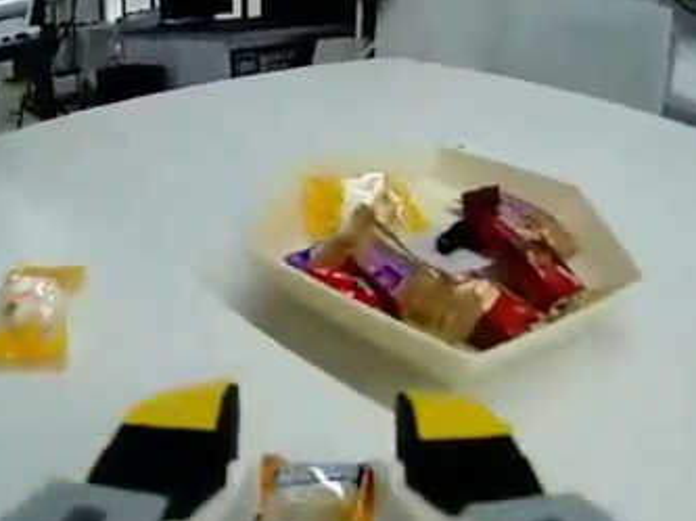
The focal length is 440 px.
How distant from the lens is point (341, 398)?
167mm

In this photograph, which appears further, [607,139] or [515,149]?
[607,139]

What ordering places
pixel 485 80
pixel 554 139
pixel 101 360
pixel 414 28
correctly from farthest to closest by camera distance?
pixel 414 28 → pixel 485 80 → pixel 554 139 → pixel 101 360

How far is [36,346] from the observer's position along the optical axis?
15.6cm

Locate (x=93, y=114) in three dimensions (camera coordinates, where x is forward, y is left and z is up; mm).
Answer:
(507, 352, 192)

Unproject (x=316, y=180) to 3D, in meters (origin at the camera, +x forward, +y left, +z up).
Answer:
(0.269, 0.019, 0.049)

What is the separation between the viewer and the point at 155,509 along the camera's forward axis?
5.8 centimetres

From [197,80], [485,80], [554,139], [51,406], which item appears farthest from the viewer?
[197,80]

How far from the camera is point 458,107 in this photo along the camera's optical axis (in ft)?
1.944

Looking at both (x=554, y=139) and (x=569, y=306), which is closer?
(x=569, y=306)

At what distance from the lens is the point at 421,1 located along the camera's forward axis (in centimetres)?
217.8

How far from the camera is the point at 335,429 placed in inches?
6.08

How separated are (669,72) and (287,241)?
2011 mm

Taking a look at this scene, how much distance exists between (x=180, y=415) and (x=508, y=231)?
0.184 meters

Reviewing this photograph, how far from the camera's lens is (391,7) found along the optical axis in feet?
7.491

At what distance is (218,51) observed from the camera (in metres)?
1.904

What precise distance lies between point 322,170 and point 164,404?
0.705 ft

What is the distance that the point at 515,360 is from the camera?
0.609 feet

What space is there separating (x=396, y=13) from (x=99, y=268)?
2.557 m

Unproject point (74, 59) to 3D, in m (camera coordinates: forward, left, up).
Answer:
(3.662, 2.931, 2.062)

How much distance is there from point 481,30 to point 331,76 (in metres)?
1.810
